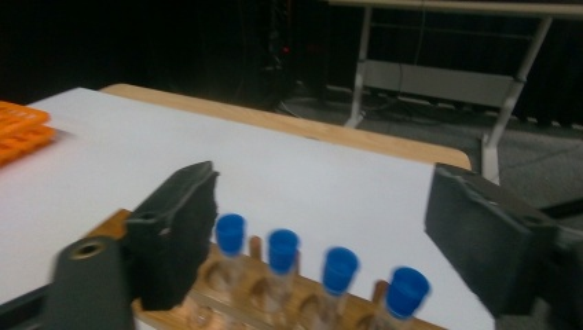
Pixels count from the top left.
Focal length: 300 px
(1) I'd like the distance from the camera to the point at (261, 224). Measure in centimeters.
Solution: 32.7
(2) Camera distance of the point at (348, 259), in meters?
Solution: 0.138
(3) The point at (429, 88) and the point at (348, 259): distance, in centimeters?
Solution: 173.8
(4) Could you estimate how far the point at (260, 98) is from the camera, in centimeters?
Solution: 186.0
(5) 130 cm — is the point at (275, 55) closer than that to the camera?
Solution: no
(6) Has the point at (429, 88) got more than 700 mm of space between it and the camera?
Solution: yes
